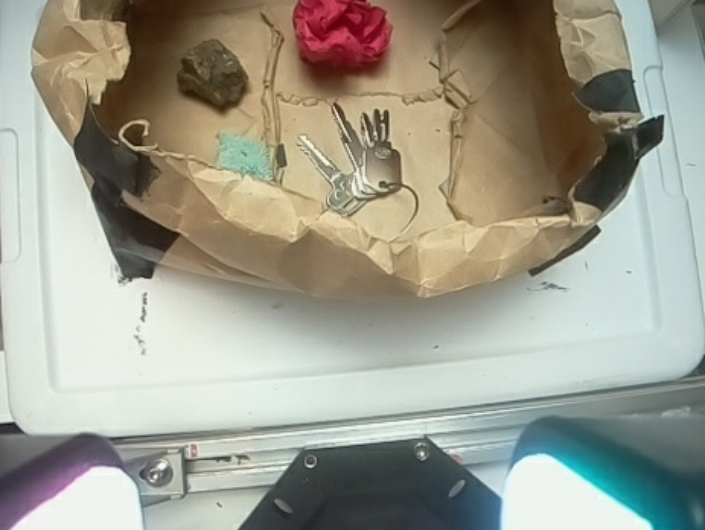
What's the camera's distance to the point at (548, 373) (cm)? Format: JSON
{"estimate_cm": 32.3}
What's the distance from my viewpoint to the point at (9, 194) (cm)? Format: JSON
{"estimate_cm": 30.1}
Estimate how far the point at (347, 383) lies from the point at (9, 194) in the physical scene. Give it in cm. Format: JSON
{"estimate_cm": 24.9}
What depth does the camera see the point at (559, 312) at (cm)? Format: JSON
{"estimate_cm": 32.9}
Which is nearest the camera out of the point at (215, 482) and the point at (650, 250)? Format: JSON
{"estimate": "point at (215, 482)"}
